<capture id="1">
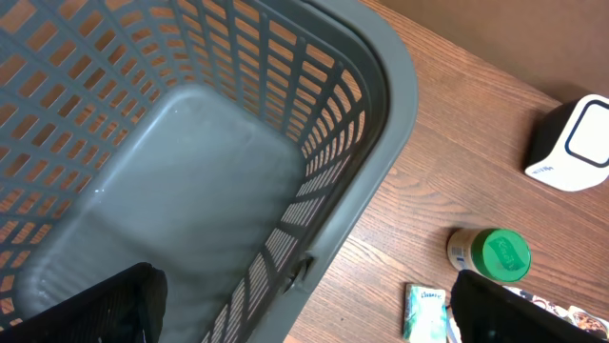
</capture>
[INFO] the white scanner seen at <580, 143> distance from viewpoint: 0.439m.
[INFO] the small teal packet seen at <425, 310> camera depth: 0.415m.
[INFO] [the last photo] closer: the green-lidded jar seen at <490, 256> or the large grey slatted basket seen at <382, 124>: The large grey slatted basket.
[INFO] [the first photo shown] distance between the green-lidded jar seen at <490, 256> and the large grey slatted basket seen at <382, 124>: 0.299m.
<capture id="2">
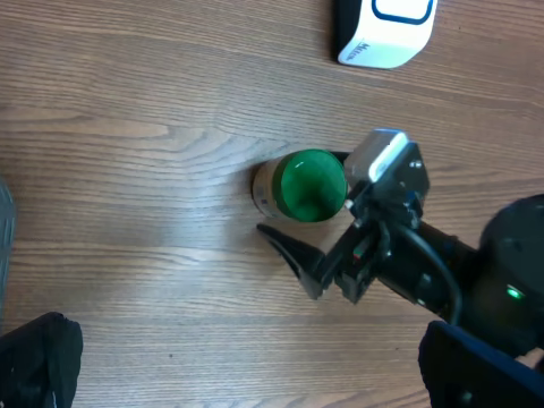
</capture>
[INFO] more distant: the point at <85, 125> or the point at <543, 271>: The point at <85, 125>.
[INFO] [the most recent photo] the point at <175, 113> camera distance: 0.371m.
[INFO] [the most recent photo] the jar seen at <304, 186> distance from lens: 0.325m.
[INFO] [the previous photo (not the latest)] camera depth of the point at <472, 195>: 0.485m.
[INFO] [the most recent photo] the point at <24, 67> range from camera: 0.323m.
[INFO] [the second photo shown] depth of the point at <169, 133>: 0.368m.
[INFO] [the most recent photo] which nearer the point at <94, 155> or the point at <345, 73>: The point at <94, 155>.
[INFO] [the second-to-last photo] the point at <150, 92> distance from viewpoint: 0.398m.
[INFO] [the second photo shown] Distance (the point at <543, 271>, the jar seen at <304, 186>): 0.177m.
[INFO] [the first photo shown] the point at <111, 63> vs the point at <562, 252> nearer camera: The point at <111, 63>.
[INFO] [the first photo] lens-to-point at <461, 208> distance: 0.479m.
